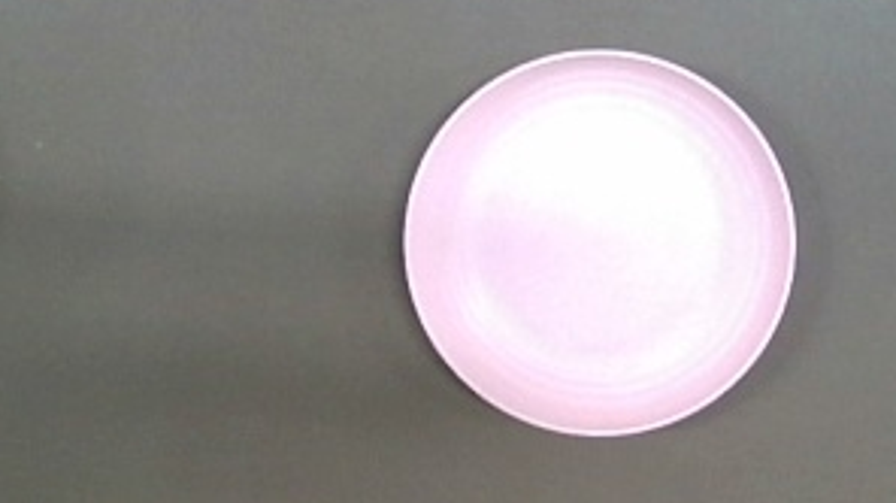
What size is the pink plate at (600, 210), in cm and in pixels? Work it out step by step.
Physical size ≈ 19.5 cm
Opposite edges: (407, 243), (794, 243)
Size in the image = 794 − 407 = 387 px
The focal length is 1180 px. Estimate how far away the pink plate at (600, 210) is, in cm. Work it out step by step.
Depth = focal length × physical size / size in the image = 1180 × 19.5 / 387 = 59.5 cm
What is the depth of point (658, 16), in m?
0.595
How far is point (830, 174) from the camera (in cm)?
60.2
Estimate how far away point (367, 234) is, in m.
0.616
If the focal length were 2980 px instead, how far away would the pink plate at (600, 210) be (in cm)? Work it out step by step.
Depth = focal length × physical size / size in the image = 2980 × 19.5 / 387 = 150.2 cm
